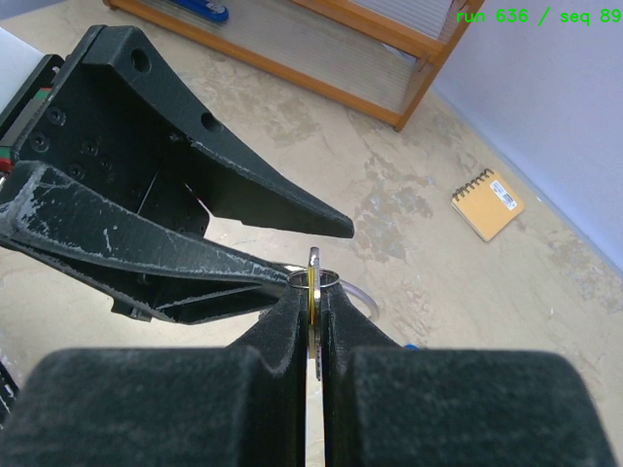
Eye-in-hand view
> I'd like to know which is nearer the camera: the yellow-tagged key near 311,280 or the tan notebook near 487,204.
the yellow-tagged key
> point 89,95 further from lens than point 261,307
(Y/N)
N
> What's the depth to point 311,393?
11.4 centimeters
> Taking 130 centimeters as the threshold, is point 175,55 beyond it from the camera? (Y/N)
N
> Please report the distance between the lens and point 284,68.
57.7 centimeters
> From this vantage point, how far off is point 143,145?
15.2 centimeters
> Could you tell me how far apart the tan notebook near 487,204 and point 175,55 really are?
52.2 centimeters
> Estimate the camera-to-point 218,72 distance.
57.7 centimeters
